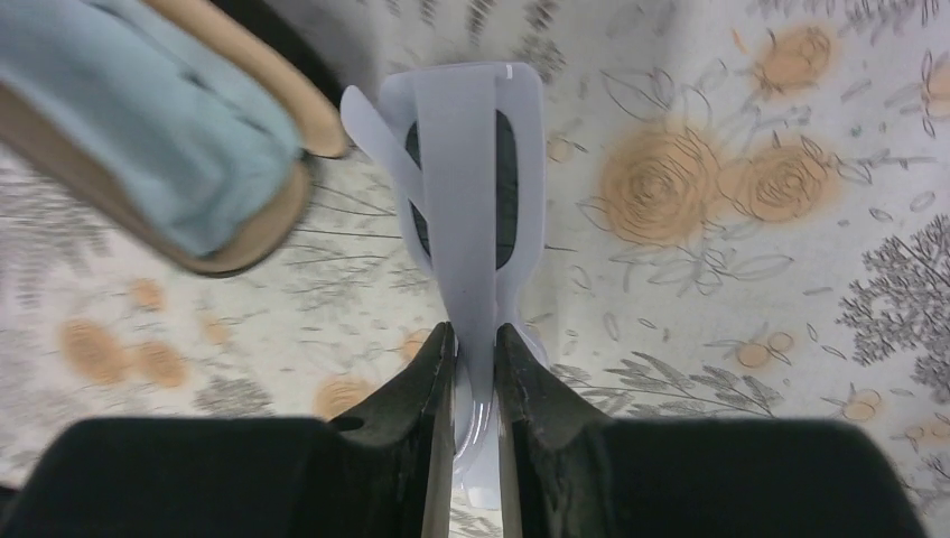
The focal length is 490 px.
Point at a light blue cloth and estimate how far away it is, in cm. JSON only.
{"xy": [152, 103], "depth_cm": 17.7}
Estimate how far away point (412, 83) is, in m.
0.119
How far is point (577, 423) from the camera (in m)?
0.075
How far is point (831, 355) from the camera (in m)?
0.184
